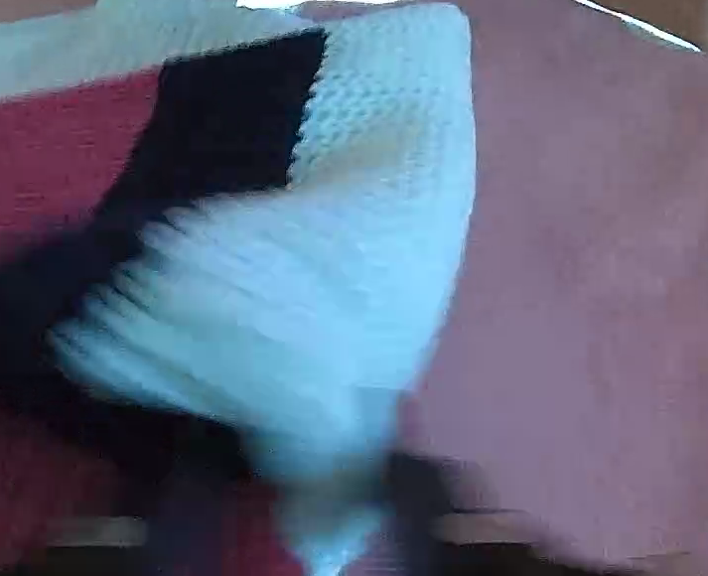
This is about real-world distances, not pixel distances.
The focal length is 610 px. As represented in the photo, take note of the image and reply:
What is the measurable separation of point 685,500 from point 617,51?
0.190 m

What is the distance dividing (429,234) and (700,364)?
0.083 meters

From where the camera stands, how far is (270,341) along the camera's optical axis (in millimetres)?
108

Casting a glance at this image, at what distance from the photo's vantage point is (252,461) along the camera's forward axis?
107 mm

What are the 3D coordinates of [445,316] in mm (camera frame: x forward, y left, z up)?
(150, -23, -7)

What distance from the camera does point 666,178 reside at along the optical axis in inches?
7.27

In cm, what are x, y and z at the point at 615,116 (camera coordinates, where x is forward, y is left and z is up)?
(20.4, -9.7, 6.1)

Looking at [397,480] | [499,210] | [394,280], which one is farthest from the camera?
[499,210]

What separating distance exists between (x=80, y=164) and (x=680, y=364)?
0.569 feet

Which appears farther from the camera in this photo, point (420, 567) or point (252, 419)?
point (252, 419)

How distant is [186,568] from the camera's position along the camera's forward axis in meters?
0.077

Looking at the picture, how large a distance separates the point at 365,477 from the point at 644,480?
68 mm

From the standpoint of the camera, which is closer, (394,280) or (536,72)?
(394,280)

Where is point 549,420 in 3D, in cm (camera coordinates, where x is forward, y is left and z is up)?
(13.3, -4.5, -3.0)

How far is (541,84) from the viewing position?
0.214 meters

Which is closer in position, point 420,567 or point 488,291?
point 420,567

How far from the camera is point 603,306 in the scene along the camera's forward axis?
0.153 m

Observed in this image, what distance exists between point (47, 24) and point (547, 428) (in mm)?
261

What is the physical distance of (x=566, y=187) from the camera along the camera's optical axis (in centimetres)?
18.1

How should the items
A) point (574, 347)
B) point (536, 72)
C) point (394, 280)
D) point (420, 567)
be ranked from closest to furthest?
point (420, 567) < point (394, 280) < point (574, 347) < point (536, 72)

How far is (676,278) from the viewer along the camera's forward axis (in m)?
0.159

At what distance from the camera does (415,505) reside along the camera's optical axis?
0.296 ft
